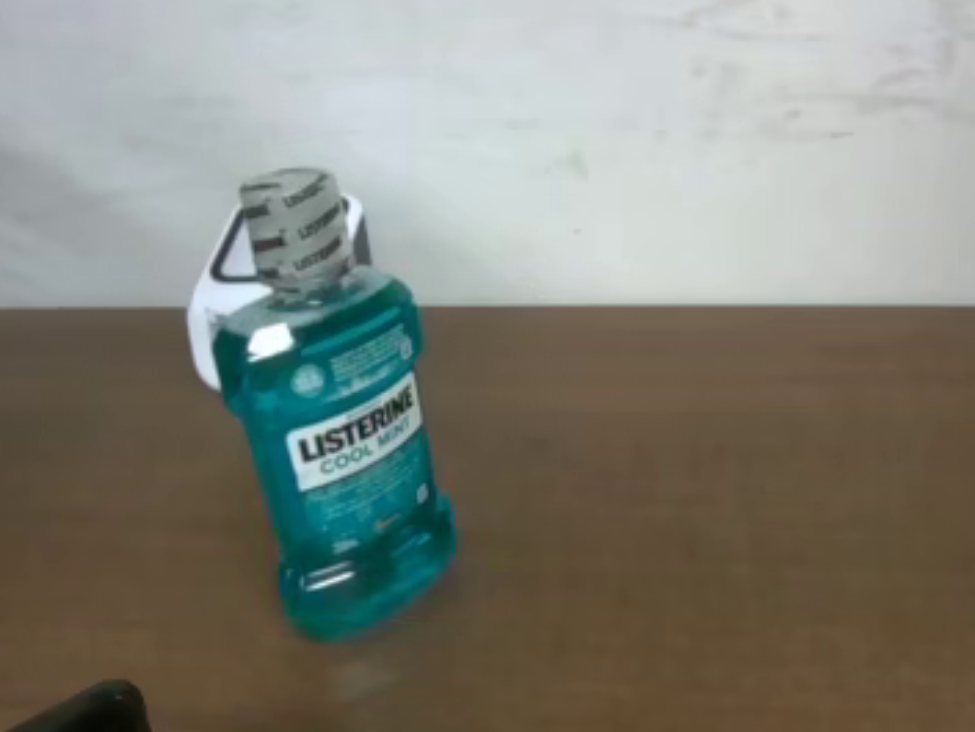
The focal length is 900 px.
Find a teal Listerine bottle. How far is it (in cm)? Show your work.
Position in the image: (321, 346)
Opposite edges: (285, 169), (371, 625)
Apparent span = √((371 − 285)² + (625 − 169)²) = 464 px
Physical span ≈ 17.6 cm
Distance from the camera = focal length × physical span / apparent span = 900 × 17.6 / 464 = 34.1 cm
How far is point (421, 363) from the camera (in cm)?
57.4
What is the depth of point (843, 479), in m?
0.434
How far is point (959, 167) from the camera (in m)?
0.571
